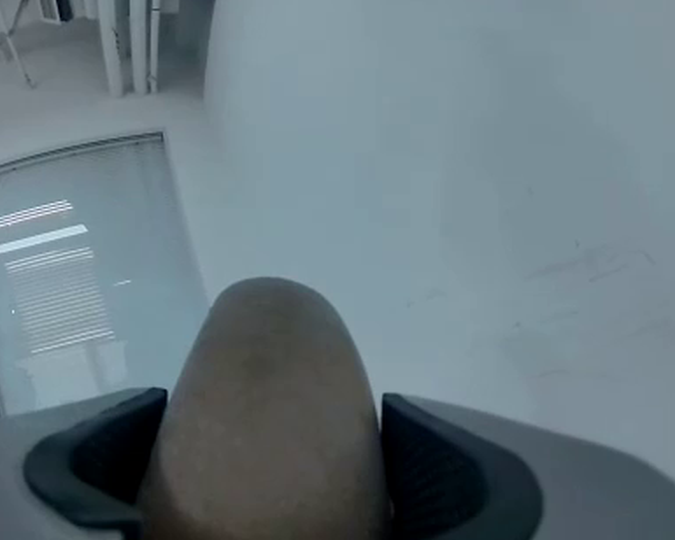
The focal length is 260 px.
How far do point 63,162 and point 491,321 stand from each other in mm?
1815

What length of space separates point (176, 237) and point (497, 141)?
124.9cm

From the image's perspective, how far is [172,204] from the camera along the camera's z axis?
3.696ft

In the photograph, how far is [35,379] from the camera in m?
0.621

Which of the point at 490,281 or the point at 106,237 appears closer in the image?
the point at 490,281

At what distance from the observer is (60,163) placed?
33.11 inches

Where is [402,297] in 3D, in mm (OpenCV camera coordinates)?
(132, 54, 545)

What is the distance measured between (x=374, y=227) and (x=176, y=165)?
1182 mm

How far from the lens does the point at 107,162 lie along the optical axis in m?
0.988

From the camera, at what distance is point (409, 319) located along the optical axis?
1.785 ft

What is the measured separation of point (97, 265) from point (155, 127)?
2.813ft

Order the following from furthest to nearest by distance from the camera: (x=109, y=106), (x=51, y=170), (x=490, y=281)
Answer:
(x=109, y=106), (x=51, y=170), (x=490, y=281)

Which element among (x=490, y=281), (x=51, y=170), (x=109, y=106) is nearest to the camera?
(x=490, y=281)

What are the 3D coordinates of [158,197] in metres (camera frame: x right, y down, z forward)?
(-0.878, -0.372, 1.096)

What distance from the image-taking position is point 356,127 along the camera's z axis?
0.520 m

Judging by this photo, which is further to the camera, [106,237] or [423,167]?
[106,237]

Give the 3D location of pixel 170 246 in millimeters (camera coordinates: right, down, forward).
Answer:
(-775, -112, 1077)

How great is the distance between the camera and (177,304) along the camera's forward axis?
1.034 m

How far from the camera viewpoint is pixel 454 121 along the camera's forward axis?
0.368 meters

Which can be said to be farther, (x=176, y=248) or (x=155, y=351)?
(x=176, y=248)

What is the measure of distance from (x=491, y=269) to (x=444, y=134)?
0.703 feet

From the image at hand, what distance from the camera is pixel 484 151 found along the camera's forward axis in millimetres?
351

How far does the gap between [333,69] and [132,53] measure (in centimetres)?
134.9
